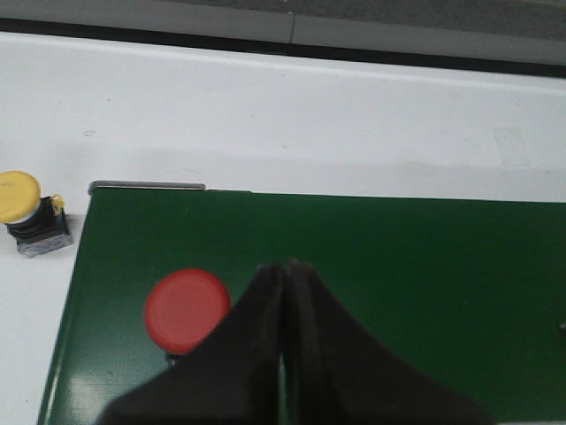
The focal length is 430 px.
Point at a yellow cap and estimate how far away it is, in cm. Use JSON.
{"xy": [20, 195], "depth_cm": 28.8}
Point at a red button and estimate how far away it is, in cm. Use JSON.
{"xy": [187, 303], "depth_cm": 21.3}
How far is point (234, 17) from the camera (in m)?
0.437
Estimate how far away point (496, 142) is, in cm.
43.8
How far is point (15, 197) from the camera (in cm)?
28.7
